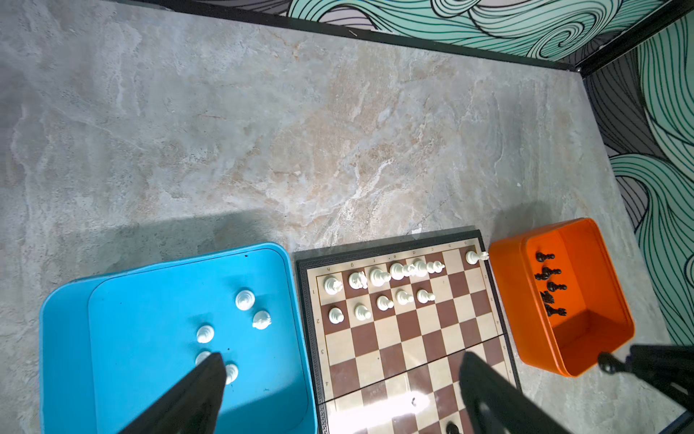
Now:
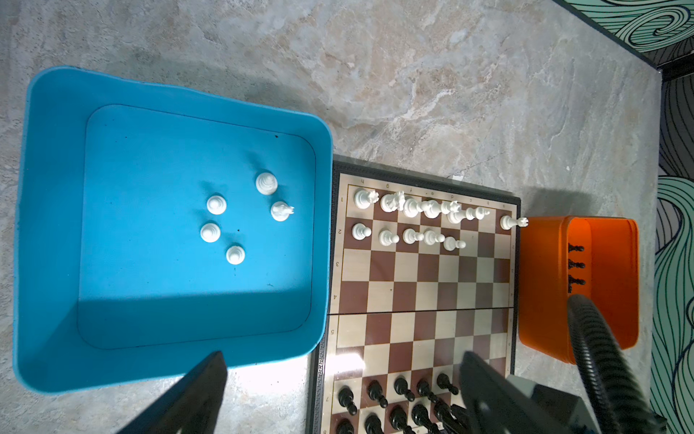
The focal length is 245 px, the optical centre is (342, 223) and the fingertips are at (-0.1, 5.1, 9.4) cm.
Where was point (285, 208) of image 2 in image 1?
[266, 316]
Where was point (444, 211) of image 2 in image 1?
[409, 268]
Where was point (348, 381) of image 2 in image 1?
out of view
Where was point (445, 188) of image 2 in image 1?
[405, 248]
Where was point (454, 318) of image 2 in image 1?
[447, 364]
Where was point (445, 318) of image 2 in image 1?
[438, 368]
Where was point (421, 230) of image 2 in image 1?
[393, 293]
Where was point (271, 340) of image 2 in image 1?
out of view
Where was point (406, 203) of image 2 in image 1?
[372, 275]
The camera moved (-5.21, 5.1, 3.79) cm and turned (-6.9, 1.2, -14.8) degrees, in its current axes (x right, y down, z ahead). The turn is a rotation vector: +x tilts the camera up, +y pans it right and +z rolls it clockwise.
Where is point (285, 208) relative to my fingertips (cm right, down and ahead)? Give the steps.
In image 1: (266, 316)
Lens distortion: small, but non-square pixels can throw off triangulation
Estimated depth ~ 21.2 cm
Right of the camera = (x - centre x) * depth / focal length = (285 - 342) * 21.2 / 245 = -4.9 cm
Down from the camera = (y - centre y) * depth / focal length = (208 - 223) * 21.2 / 245 = -1.3 cm
From the fingertips = (right, down, depth) - fingertips = (-4.9, -1.3, 21.2) - (-0.1, 5.1, 9.4) = (-4.8, -6.4, 11.8) cm
Is that point where the fingertips would close? no
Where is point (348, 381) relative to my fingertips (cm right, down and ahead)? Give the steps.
In image 1: out of view, so can't triangulate
Estimated depth ~ 25.0 cm
Right of the camera ~ 0.7 cm
Down from the camera ~ 15.1 cm
From the fingertips = (right, down, depth) - fingertips = (0.7, 15.1, 25.0) - (-0.1, 5.1, 9.4) = (0.8, 10.0, 15.6) cm
Is that point where the fingertips would close? no
